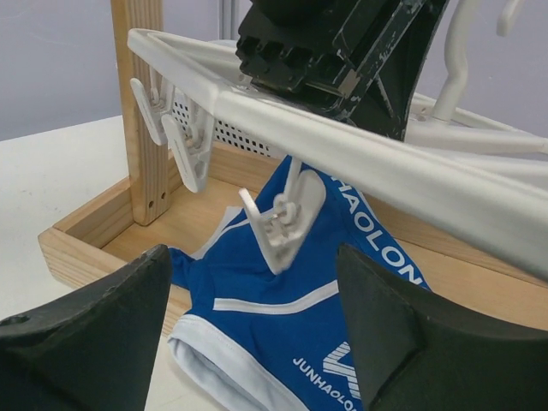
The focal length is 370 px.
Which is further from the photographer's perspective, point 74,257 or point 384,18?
point 74,257

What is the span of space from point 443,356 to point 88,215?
0.338 metres

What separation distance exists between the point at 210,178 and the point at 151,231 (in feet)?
0.397

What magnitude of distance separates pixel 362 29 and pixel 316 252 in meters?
0.201

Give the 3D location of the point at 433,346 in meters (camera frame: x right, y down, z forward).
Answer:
(0.030, 0.026, 0.069)

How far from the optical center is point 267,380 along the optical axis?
0.794 feet

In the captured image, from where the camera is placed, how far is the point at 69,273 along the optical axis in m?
0.313

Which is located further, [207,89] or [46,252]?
[46,252]

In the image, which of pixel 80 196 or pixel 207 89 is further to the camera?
pixel 80 196

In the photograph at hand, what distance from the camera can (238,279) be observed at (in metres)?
0.267

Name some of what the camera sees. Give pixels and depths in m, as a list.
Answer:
- tray (77, 244): 0.302 m

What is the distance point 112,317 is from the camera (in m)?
0.086

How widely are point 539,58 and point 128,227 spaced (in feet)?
1.598

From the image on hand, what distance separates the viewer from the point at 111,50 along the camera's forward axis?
2.063 feet

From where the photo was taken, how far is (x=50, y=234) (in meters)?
0.308

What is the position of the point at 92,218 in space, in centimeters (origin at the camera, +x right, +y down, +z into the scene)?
(-17.3, 1.2, 33.9)

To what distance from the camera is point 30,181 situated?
0.453 m

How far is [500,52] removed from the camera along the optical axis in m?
0.438
